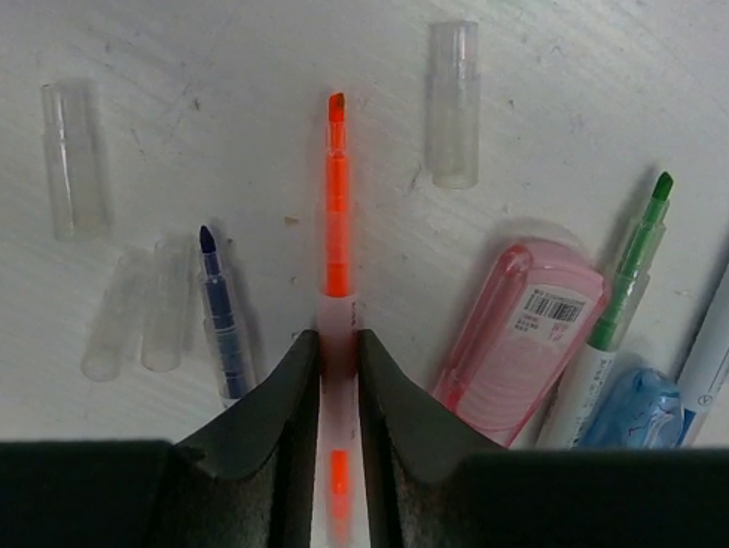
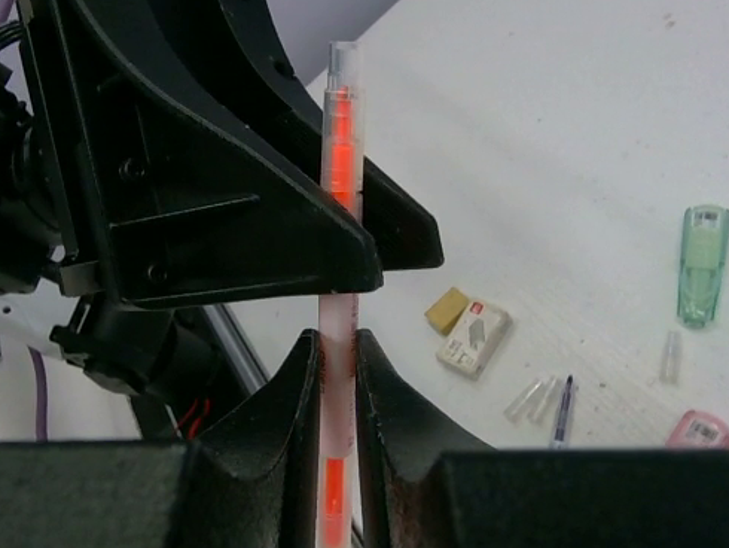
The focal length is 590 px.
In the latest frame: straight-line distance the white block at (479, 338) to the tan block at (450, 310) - 0.036m
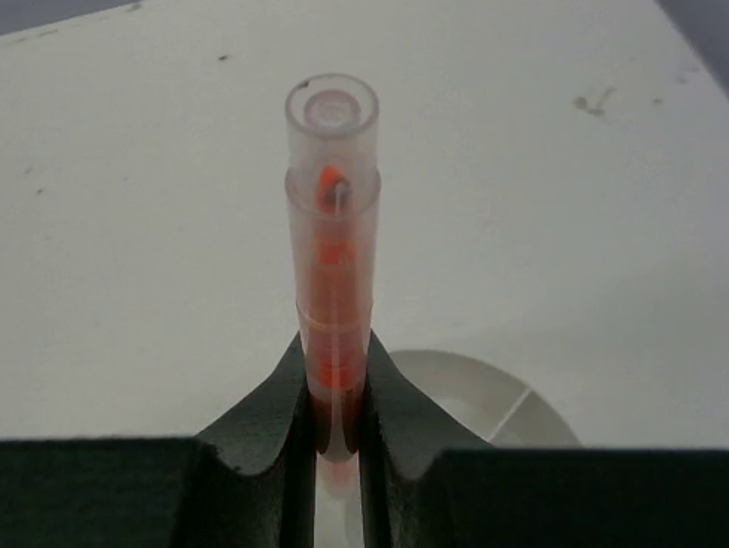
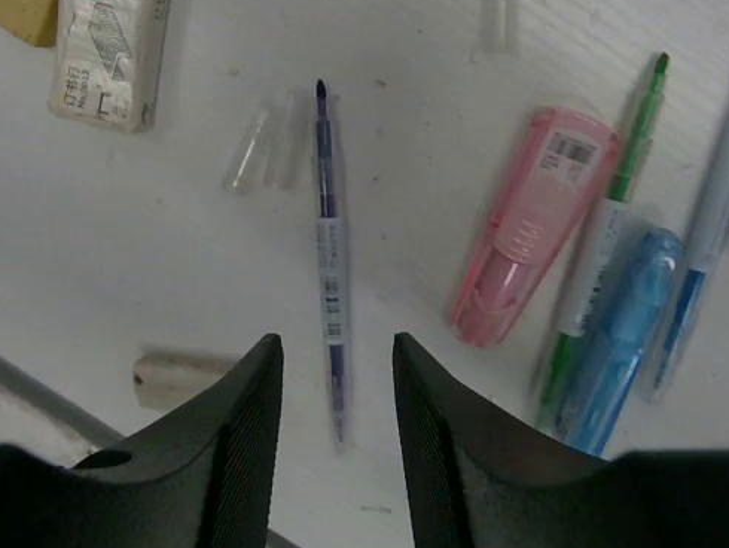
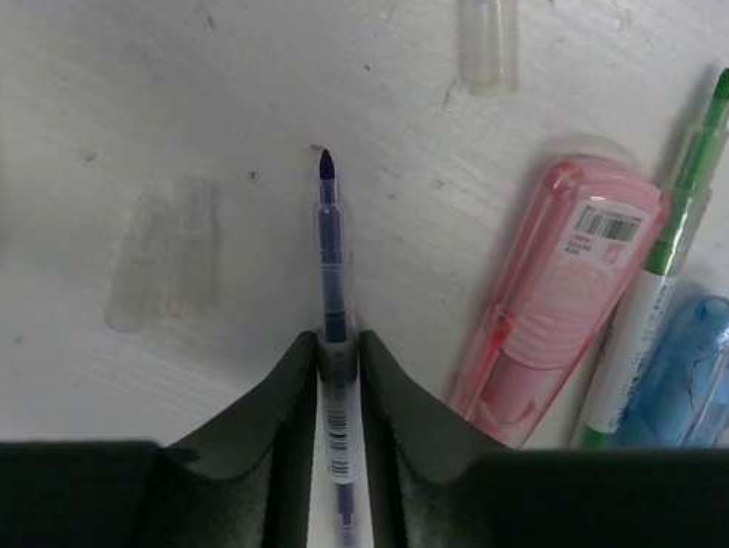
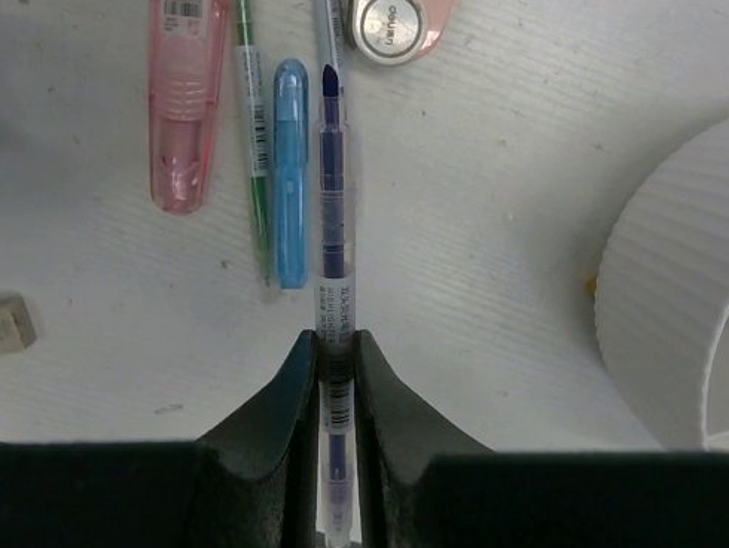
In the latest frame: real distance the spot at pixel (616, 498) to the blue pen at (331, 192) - 0.094m
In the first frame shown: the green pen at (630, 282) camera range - 0.143m
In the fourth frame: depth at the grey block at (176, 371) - 0.230m
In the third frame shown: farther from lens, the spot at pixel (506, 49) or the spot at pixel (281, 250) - the spot at pixel (506, 49)
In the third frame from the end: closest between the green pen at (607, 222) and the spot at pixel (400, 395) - the spot at pixel (400, 395)
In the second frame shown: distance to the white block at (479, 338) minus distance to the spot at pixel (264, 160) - 0.284m
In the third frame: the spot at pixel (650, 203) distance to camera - 0.405m
